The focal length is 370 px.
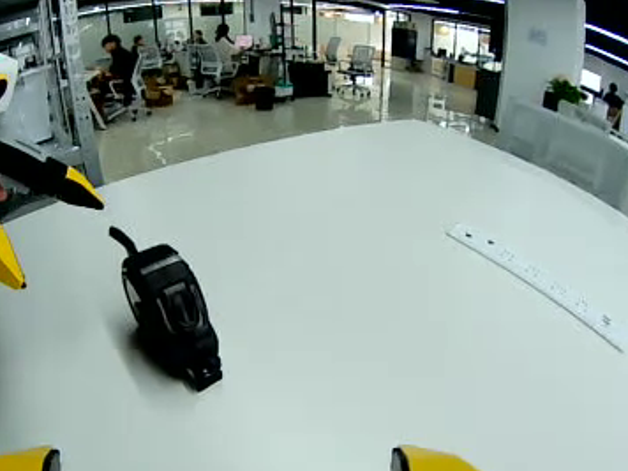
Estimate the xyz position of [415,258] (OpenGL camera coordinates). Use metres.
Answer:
(0.123, -0.025, -0.439)

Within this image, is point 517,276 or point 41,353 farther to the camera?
point 517,276

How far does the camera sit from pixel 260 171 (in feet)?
2.077

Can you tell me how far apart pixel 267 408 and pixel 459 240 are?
0.354m

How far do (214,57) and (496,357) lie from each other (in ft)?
17.568

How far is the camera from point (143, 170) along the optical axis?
8.566 feet

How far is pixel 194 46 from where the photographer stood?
4.778 meters

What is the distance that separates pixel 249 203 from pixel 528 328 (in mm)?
397

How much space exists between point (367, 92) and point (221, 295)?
17.126 ft

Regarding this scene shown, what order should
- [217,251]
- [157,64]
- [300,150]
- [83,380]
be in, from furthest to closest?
[157,64]
[300,150]
[217,251]
[83,380]

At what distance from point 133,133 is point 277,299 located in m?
3.822

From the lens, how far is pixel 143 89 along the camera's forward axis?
4080mm

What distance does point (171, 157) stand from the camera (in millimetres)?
2830

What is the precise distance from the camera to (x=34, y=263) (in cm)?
36.9

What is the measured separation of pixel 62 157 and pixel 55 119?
235 millimetres

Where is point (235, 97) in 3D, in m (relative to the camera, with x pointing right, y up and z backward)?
(-0.987, 1.895, -4.772)

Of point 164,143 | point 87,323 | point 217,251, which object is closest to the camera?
point 87,323

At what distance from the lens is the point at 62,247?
0.402 m

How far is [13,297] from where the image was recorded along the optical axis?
1.024 ft

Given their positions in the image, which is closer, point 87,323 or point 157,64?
point 87,323

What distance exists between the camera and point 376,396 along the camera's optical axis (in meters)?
0.267

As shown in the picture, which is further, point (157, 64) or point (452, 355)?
point (157, 64)

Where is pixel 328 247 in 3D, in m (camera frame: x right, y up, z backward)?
(0.018, -0.014, -0.441)
